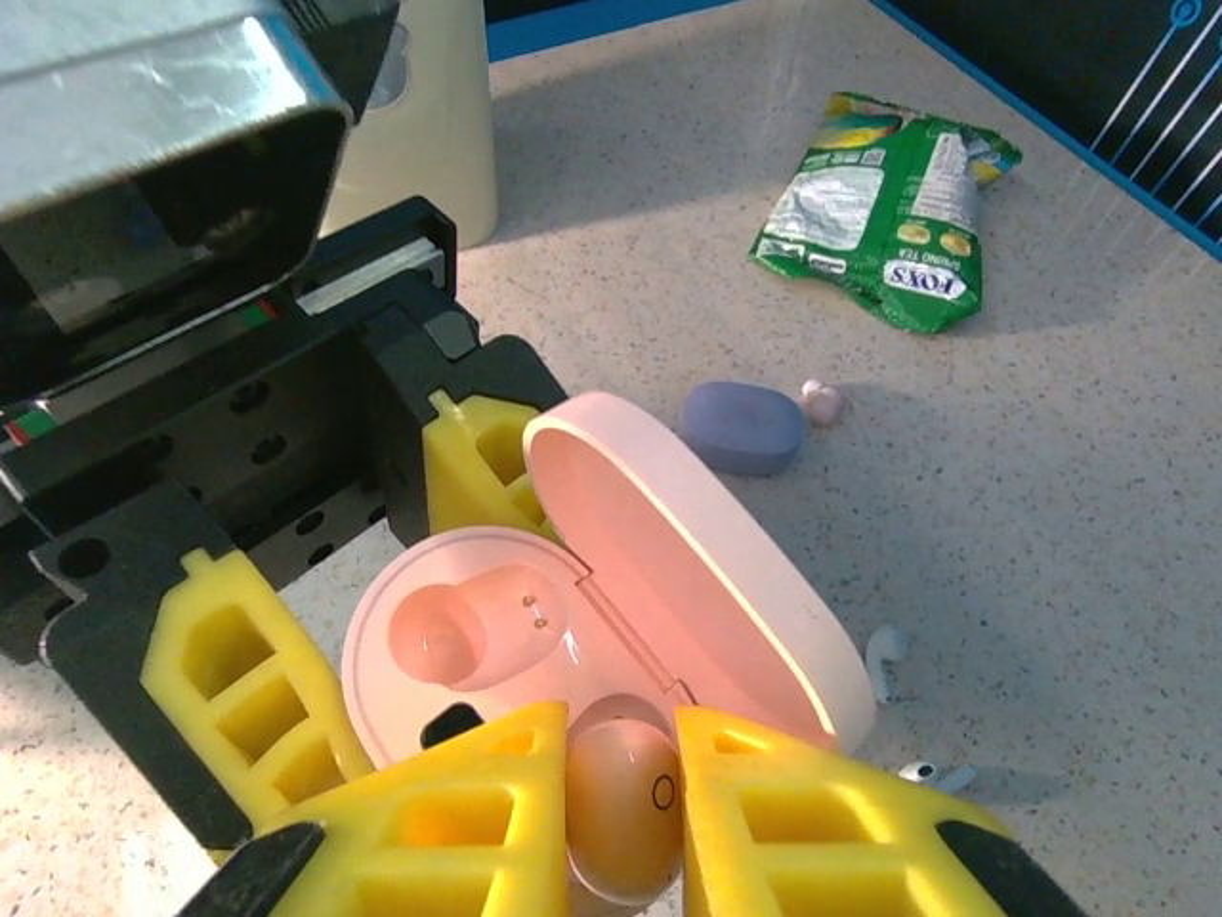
**Width across the lavender bud near (745, 426), please. Answer in centimetres. Just the number.**
5.8

**Check which of the pink earbud and the tiny pinkish bud near (821, 400) is farther from the camera.**
tiny pinkish bud

**Quick one: depth of the lavender bud near (745, 426) (centimetres)? Just the number.**
35.2

**distance the lavender bud near (745, 426) and the tiny pinkish bud near (821, 400)
Answer in centimetres. Just the number.**
5.7

